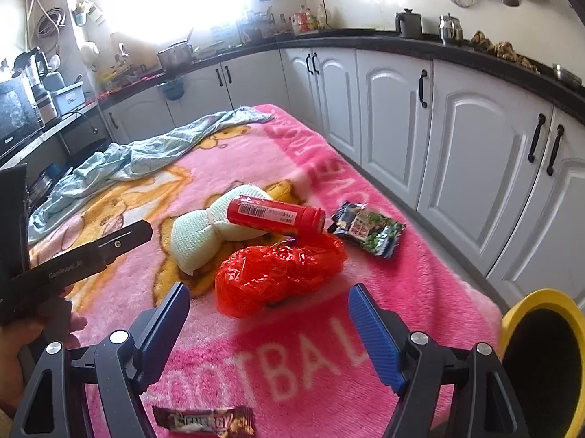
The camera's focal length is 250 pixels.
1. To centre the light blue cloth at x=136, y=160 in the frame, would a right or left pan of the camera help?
left
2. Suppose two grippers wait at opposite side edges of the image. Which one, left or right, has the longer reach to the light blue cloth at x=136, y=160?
right
